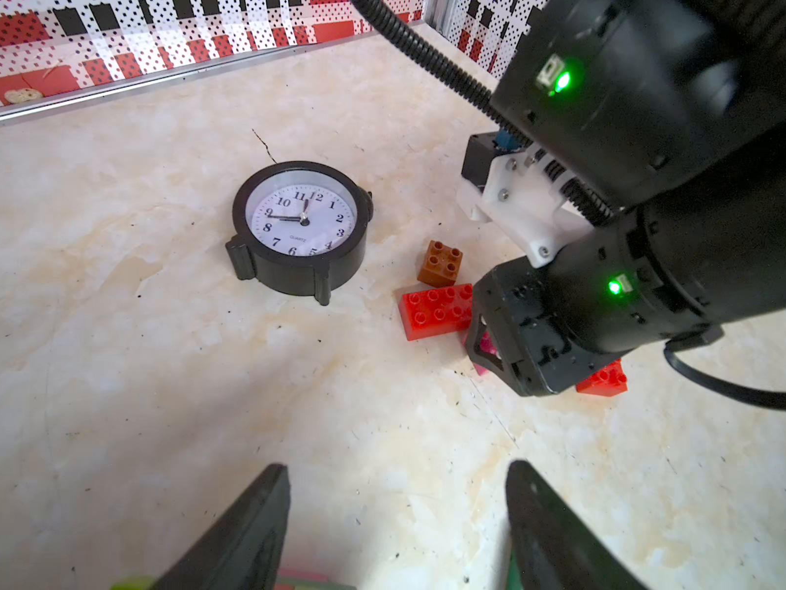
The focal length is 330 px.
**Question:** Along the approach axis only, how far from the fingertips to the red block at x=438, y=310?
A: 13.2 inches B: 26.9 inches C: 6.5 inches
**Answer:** C

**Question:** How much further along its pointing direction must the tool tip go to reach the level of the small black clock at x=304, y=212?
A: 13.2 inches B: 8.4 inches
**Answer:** B

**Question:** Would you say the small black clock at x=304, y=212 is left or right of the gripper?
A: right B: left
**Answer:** B

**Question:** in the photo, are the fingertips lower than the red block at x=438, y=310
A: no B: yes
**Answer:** B

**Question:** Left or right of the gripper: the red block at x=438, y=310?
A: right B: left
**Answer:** A

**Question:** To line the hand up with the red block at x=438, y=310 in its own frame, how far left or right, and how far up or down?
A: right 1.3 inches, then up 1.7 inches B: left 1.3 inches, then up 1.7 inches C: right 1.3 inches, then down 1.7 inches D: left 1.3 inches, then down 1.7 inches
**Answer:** C

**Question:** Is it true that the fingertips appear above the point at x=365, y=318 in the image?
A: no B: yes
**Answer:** A

